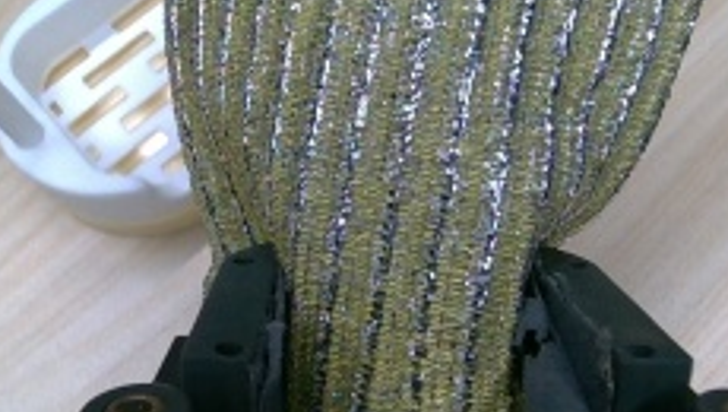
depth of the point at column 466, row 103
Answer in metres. 0.087 m
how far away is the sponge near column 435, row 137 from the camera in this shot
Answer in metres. 0.087 m
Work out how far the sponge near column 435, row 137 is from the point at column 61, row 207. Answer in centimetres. 13.4 cm
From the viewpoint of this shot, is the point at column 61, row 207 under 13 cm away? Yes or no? no
